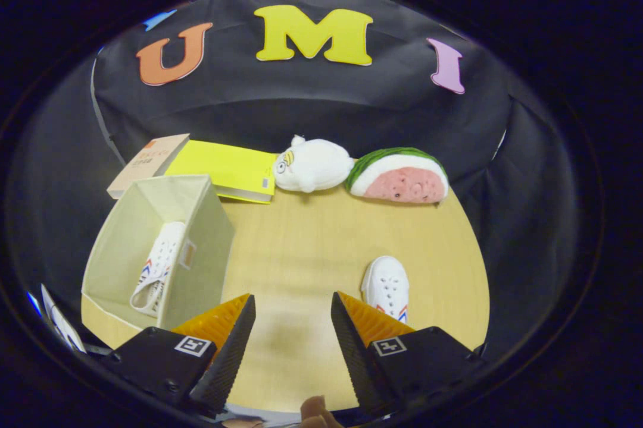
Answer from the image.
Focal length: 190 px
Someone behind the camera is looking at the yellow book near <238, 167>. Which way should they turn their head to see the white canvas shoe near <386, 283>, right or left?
right
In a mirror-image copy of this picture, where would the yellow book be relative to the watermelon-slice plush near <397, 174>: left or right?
right
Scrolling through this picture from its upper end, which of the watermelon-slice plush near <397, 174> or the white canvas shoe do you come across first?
the watermelon-slice plush
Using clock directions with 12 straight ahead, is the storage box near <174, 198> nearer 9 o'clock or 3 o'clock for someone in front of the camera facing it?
3 o'clock
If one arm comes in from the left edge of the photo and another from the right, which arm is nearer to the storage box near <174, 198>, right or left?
left
